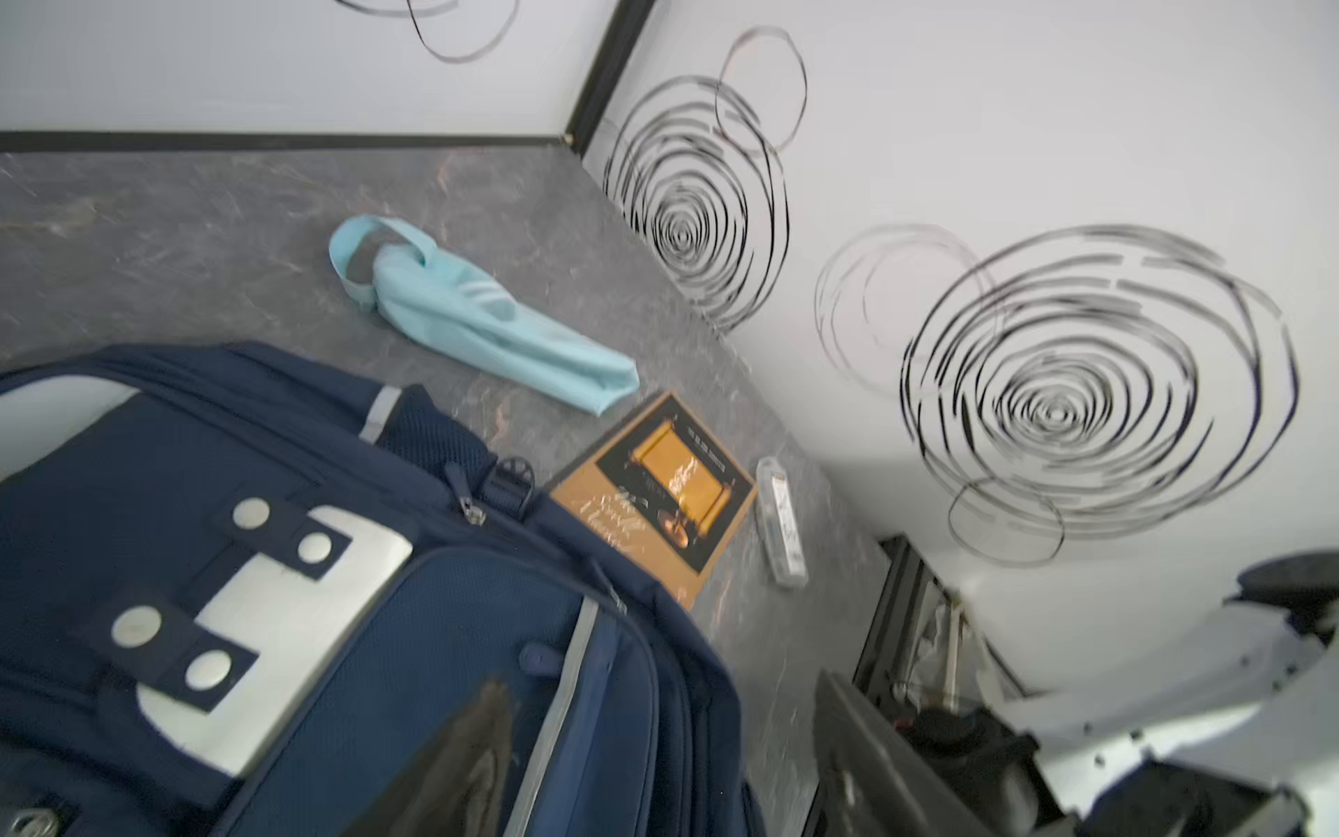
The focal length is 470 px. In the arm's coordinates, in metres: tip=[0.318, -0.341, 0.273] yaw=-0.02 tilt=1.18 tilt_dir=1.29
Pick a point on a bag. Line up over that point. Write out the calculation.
Bag: pixel (318, 632)
Going straight down, the gripper lands at: (415, 766)
Offset right in the picture ≈ -0.068 m
Offset up in the picture ≈ 0.049 m
Picture right, in the arm's axes = (cos(yaw), sin(yaw)) = (cos(-0.02), sin(-0.02)) = (1.000, -0.020)
Picture up, in the arm's axes = (-sin(yaw), cos(yaw)) = (0.020, 1.000)
Move = offset right * picture right + offset up * picture up = -0.068 * (1.000, -0.020) + 0.049 * (0.020, 1.000) = (-0.067, 0.050) m
Target = tip + move = (0.318, -0.341) + (-0.067, 0.050) = (0.251, -0.291) m
Length of the move = sqrt((-0.067)^2 + 0.050^2) = 0.084 m
Lined up before the move (within 0.02 m)? 0.084 >= 0.02, so no
